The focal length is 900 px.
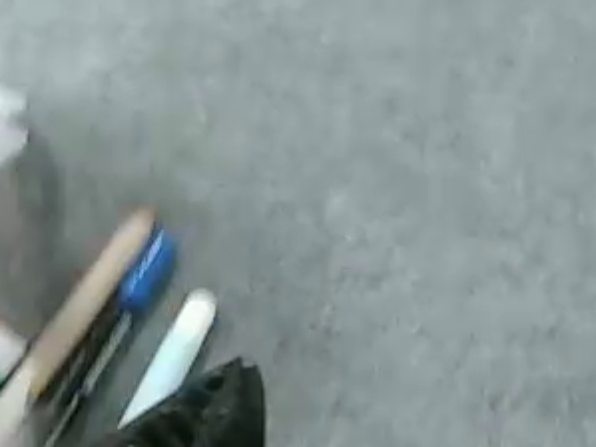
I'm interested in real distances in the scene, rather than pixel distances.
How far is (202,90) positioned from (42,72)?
0.185 ft

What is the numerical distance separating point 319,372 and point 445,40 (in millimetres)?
134

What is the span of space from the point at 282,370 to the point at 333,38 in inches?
4.92

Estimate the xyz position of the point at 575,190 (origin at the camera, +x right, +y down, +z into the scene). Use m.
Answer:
(0.103, -0.012, 0.333)

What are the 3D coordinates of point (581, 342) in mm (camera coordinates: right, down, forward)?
(101, 43, 320)

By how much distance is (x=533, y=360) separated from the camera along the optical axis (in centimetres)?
31.7

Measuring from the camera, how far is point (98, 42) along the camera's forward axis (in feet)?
1.095

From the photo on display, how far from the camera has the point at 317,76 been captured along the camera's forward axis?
1.106 feet

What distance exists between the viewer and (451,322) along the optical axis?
318mm

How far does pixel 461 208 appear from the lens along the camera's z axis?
329mm

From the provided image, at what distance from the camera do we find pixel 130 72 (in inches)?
13.07

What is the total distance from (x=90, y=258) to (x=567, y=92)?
0.186 metres

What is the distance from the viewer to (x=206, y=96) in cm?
33.2

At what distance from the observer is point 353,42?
341 millimetres

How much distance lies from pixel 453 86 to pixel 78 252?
14.9cm

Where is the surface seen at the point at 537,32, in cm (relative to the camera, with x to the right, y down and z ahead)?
(9.2, -7.3, 34.8)

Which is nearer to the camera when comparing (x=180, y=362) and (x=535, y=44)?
(x=180, y=362)

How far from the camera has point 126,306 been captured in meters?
0.306

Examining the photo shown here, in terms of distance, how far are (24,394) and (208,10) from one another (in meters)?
0.152
